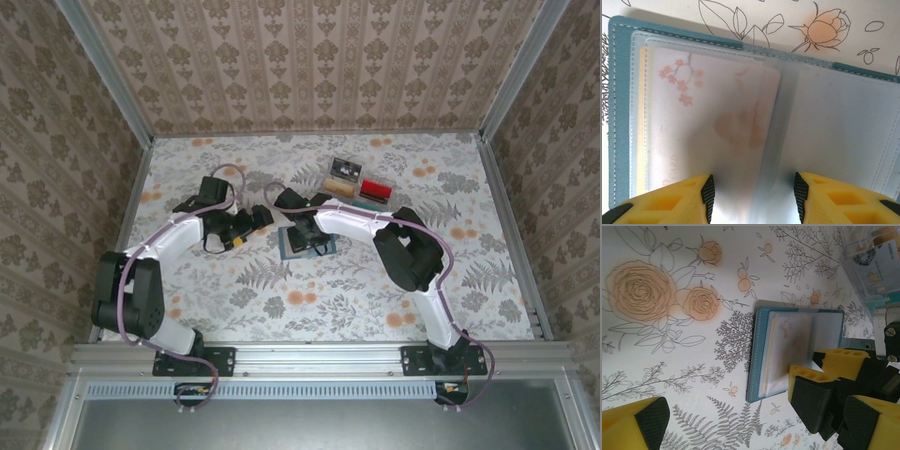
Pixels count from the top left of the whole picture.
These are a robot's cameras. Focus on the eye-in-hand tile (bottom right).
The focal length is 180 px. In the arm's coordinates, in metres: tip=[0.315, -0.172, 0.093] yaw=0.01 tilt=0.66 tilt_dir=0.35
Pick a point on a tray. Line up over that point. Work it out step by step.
Tray: at (874, 263)
Spot straight below the gripper: (701, 361)
Gap right in the picture ≈ 0.222 m
Gap up in the picture ≈ 0.090 m
Picture right, in the arm's axes = (cos(yaw), sin(yaw)) = (cos(0.01), sin(0.01)) = (1.000, 0.010)
Picture up, in the arm's axes = (-sin(yaw), cos(yaw)) = (-0.010, 1.000)
Move = gap right · picture right + gap up · picture up = 0.222 · (1.000, 0.010) + 0.090 · (-0.010, 1.000) = (0.221, 0.092) m
Target = tip + move = (0.315, -0.172) + (0.221, 0.092) = (0.536, -0.080) m
Length of the move = √(0.221² + 0.092²) = 0.239 m
Already lined up (within 0.02 m)? 0.239 ≥ 0.02, so no
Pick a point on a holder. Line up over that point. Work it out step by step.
Holder: at (755, 357)
Spot straight below the gripper: (701, 361)
Gap right in the picture ≈ 0.052 m
Gap up in the picture ≈ -0.006 m, after correcting for the viewing angle (in raw pixels, the point is above the landing spot)
Picture right, in the arm's axes = (cos(yaw), sin(yaw)) = (cos(0.01), sin(0.01)) = (1.000, 0.010)
Picture up, in the arm's axes = (-sin(yaw), cos(yaw)) = (-0.010, 1.000)
Move = gap right · picture right + gap up · picture up = 0.052 · (1.000, 0.010) + (-0.006) · (-0.010, 1.000) = (0.052, -0.005) m
Target = tip + move = (0.315, -0.172) + (0.052, -0.005) = (0.367, -0.177) m
Length of the move = √(0.052² + (-0.005)²) = 0.052 m
Already lined up (within 0.02 m)? 0.052 ≥ 0.02, so no
